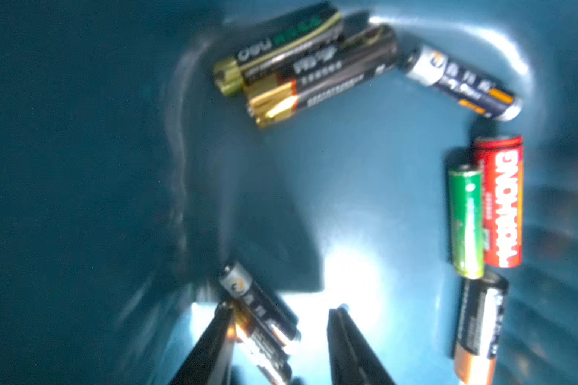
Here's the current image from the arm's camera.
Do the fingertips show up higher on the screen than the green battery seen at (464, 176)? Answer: No.
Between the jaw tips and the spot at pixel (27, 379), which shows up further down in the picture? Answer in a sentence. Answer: In the picture, the spot at pixel (27, 379) appears further down.
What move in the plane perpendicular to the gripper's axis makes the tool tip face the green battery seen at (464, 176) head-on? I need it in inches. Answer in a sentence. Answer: Move 2.5 in to the right and 1.9 in up to align with the green battery.
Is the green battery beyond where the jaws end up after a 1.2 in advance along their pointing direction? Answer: no
